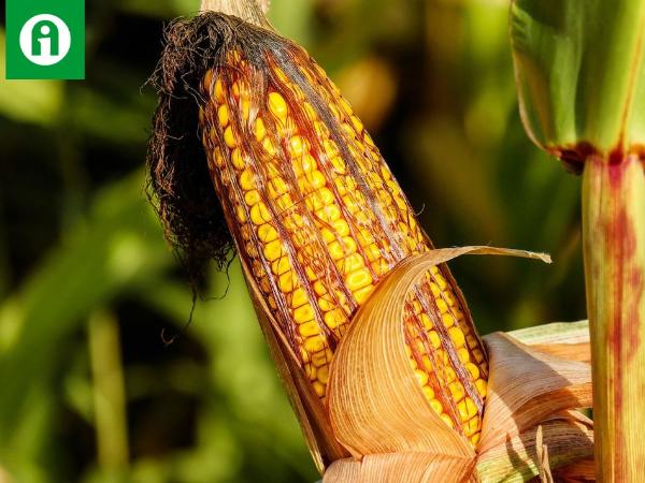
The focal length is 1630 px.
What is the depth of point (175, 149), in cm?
61.9
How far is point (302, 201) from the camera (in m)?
0.58
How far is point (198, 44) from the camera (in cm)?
59.6
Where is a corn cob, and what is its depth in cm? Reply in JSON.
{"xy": [329, 225], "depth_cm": 58.1}
